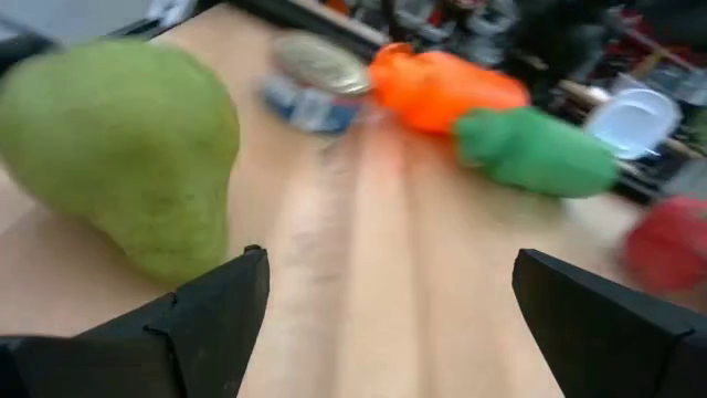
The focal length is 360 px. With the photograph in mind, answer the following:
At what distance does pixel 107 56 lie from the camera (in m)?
0.115

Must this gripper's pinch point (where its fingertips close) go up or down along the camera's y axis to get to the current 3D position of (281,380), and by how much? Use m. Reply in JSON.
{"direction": "down", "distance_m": 0.052}

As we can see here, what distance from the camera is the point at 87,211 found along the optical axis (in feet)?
0.413

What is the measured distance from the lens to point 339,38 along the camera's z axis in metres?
0.416

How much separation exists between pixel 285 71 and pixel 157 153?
16.3 cm

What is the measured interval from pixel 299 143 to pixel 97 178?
0.157m

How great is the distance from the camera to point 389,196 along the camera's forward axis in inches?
10.40

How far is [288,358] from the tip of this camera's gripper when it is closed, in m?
0.071

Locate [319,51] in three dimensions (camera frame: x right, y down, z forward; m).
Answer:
(-0.030, -0.122, 0.294)

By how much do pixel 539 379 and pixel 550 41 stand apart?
371 mm

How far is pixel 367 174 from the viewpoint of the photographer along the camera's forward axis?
0.272 metres

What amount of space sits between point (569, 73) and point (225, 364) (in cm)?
48.7

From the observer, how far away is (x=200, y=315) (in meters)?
0.068

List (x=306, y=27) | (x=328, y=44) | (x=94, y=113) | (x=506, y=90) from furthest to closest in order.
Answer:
(x=306, y=27) > (x=506, y=90) > (x=328, y=44) > (x=94, y=113)

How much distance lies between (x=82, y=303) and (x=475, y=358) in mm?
179

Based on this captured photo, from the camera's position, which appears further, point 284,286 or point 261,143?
point 261,143

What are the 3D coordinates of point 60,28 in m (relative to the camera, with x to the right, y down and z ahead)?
(-0.194, -0.113, 0.233)

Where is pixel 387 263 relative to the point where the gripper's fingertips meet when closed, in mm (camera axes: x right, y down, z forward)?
(8, 19, 103)

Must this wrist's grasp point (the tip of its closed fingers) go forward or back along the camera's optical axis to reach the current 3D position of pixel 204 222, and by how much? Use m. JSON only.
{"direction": "forward", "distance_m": 0.030}

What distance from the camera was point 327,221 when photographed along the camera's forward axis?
0.216m

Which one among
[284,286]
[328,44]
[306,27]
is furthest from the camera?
[306,27]

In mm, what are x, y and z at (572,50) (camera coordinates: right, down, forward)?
(247, -171, 405)

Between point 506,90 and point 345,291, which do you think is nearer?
point 345,291

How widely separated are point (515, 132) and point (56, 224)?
0.332 meters

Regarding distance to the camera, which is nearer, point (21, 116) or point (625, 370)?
point (625, 370)

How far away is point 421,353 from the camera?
0.176m

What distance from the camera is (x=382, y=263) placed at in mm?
211
